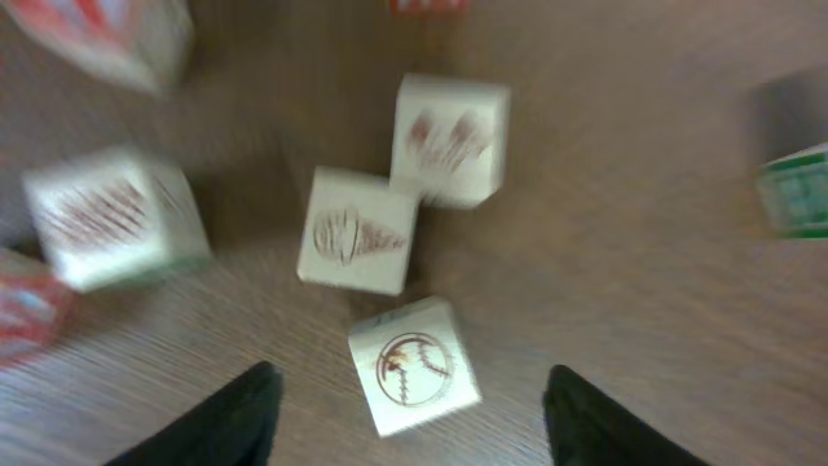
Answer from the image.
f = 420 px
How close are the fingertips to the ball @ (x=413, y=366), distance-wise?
22 mm
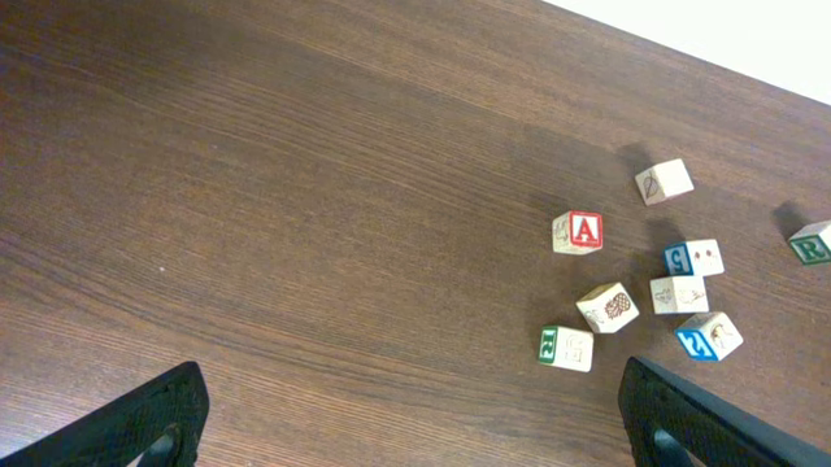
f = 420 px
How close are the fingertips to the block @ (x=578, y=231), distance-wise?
296 mm
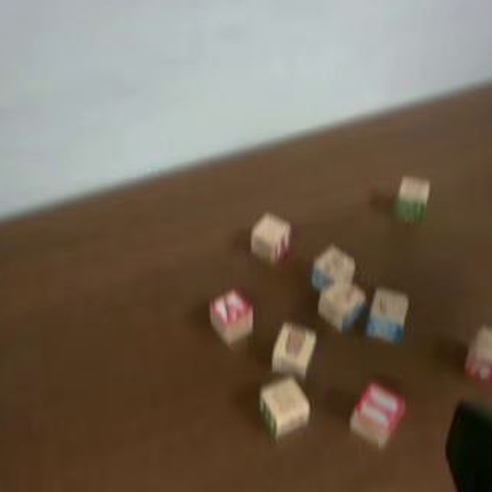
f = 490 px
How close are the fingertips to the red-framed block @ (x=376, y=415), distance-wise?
334 mm
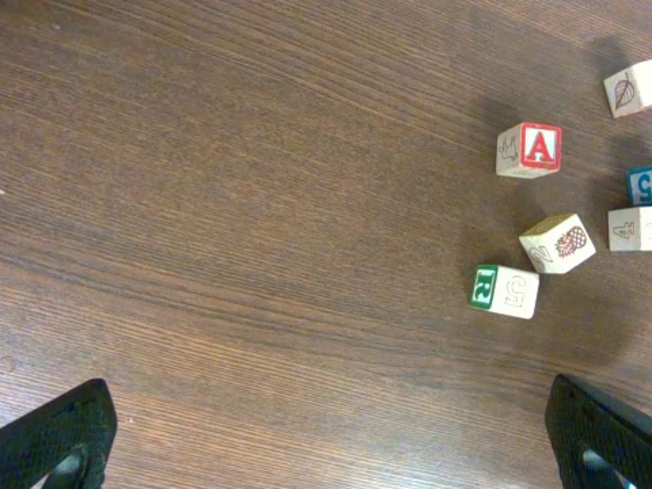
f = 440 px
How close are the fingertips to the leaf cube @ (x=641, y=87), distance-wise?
343 mm
